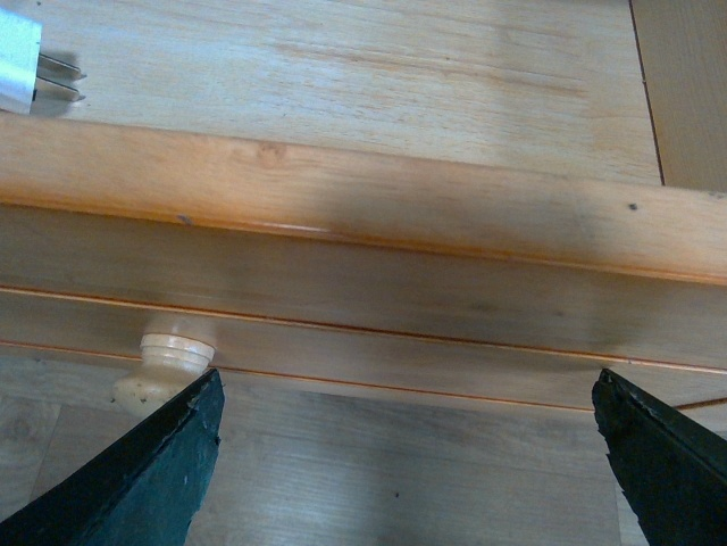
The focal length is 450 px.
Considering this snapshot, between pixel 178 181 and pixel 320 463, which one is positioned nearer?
pixel 178 181

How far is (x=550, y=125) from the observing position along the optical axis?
7.95 inches

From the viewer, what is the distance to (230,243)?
0.212ft

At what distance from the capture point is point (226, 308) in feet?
0.30

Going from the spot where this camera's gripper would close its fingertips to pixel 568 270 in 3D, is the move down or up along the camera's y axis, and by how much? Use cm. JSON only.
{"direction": "up", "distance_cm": 2.4}

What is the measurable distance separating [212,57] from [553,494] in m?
0.47

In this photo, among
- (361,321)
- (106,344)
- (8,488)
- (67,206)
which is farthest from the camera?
(8,488)

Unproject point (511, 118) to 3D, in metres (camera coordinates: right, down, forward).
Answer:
(0.066, -0.072, 0.202)

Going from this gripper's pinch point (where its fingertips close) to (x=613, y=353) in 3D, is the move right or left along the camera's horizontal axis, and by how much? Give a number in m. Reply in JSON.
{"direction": "right", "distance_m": 0.044}

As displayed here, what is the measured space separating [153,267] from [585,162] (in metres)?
0.18

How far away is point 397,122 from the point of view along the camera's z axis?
19.6 cm

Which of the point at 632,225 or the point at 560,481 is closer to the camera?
the point at 632,225

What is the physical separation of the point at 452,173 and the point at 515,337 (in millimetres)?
39

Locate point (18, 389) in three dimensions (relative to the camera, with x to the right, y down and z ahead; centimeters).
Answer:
(-35.9, 11.5, 46.5)

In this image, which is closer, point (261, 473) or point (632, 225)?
point (632, 225)

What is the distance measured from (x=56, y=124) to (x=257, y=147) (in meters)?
0.03

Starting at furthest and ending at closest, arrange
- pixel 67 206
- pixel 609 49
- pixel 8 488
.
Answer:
pixel 8 488 > pixel 609 49 > pixel 67 206

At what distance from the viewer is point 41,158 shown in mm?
62

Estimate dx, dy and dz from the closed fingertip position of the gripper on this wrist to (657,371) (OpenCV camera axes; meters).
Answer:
(0.058, -0.002, 0.000)

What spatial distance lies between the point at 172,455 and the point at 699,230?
90 millimetres

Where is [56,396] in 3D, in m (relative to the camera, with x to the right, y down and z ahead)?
(-0.318, 0.122, 0.462)

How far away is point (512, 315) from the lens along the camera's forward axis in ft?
0.25

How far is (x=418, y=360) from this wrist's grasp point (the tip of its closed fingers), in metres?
0.007

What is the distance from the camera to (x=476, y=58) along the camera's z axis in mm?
213

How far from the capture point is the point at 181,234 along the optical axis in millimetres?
64

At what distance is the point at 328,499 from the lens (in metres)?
0.43

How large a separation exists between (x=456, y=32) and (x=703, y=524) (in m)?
0.22
